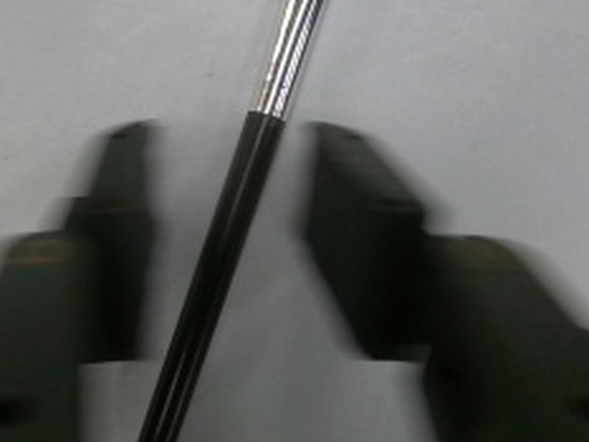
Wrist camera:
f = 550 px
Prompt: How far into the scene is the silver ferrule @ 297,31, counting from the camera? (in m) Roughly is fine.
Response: about 0.11 metres

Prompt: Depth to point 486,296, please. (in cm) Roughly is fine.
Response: about 7 centimetres

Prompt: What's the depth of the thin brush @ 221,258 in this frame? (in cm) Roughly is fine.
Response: about 11 centimetres

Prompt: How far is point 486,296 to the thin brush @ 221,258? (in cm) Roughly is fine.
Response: about 5 centimetres

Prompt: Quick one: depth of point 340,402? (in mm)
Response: about 115 millimetres

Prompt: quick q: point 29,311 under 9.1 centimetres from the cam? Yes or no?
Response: yes

